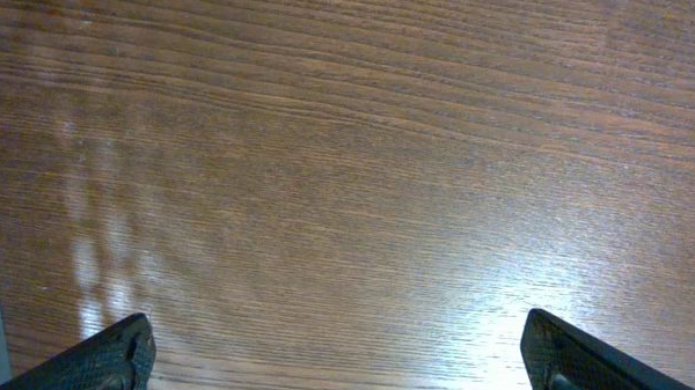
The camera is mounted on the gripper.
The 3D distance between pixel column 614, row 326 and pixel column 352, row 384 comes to 6 inches.
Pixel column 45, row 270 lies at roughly 8 inches from the camera.
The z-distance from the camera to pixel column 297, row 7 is 7 inches.
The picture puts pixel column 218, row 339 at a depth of 8 inches.
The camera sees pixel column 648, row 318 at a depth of 8 inches.
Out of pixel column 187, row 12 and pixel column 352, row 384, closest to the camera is pixel column 187, row 12.
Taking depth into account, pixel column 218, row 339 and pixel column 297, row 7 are 7 inches apart.
